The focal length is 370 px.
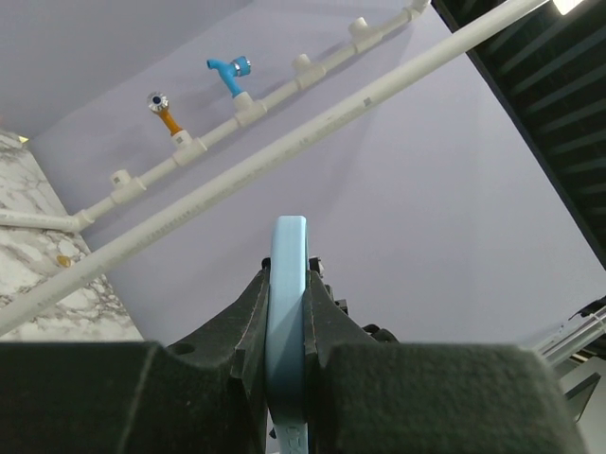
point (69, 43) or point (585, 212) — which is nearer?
point (69, 43)

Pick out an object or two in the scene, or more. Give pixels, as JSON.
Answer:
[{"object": "smooth pale-blue phone case", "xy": [286, 312]}]

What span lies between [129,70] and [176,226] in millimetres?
602

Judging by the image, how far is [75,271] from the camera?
37.9cm

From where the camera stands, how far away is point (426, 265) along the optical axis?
81.0 cm

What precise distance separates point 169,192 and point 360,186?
42.1 cm

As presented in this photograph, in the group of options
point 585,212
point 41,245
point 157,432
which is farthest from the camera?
point 585,212

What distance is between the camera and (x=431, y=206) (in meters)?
0.813

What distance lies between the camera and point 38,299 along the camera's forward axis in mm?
376

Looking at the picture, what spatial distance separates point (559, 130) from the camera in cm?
231.2

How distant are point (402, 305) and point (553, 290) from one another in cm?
33.4

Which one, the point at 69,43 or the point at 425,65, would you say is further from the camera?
the point at 69,43

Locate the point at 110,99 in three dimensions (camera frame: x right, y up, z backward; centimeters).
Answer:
(-44.4, 30.0, -83.4)

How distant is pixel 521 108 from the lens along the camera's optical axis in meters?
2.483

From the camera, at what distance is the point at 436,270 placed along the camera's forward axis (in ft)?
2.655

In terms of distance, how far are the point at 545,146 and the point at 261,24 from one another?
2377mm

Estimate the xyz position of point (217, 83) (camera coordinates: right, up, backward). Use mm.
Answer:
(-199, 332, -828)

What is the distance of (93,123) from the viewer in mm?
832
